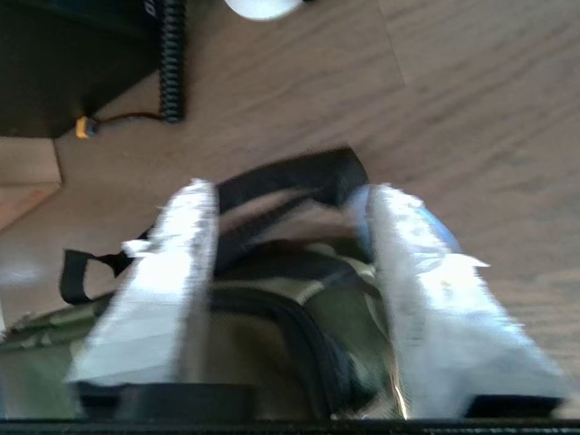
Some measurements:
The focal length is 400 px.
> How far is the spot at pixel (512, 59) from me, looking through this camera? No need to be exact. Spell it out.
twenty-four centimetres
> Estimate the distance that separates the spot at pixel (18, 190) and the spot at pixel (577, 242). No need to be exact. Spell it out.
fifty-five centimetres
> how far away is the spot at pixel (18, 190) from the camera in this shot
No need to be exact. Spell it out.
forty-six centimetres
